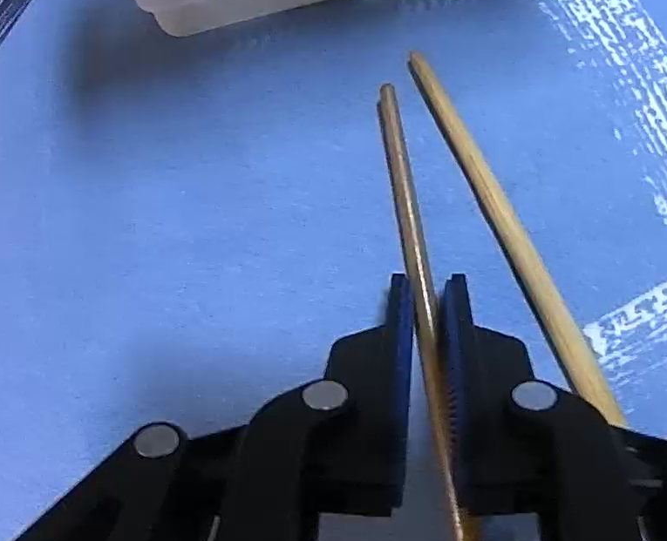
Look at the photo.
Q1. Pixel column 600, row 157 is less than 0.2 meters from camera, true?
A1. Yep

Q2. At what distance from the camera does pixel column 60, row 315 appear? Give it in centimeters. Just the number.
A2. 14.2

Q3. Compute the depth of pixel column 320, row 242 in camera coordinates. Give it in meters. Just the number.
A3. 0.139

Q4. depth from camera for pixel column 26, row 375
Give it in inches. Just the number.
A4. 5.5

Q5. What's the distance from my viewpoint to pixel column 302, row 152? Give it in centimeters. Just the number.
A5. 14.4

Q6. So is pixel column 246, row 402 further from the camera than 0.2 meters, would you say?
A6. Nope

